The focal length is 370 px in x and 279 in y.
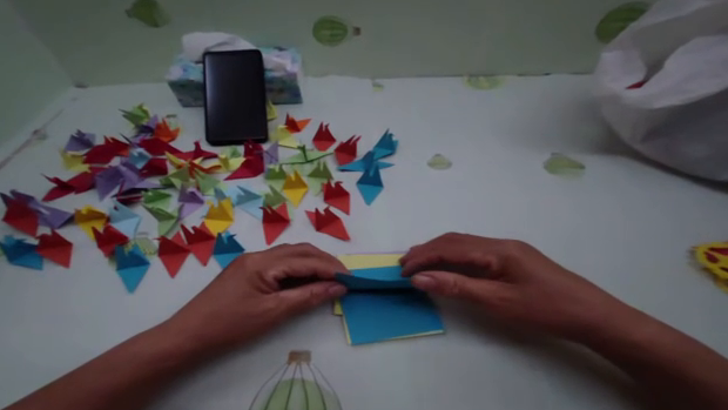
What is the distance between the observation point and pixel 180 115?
0.523 meters

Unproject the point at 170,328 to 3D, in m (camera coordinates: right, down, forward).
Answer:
(-0.124, 0.104, 0.218)

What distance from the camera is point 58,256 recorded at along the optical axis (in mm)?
320

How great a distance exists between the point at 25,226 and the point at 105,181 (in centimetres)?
9.4

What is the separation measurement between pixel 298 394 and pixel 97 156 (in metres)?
0.412

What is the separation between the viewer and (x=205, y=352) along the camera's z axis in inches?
8.75

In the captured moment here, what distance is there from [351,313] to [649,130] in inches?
15.63

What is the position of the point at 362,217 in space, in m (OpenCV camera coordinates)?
(-0.003, 0.017, 0.363)

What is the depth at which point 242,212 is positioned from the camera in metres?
0.366

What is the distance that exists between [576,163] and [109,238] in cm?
50.4

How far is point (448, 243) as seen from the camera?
10.78 inches

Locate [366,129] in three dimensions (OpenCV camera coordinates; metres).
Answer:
(0.001, -0.130, 0.490)

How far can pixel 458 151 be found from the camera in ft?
1.476

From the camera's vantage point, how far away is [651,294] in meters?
0.311

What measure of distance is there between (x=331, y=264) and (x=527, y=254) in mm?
135

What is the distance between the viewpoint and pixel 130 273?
0.309 meters

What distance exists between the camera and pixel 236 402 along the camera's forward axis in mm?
233

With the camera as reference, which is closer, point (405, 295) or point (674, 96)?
point (405, 295)

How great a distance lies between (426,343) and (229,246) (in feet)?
0.652
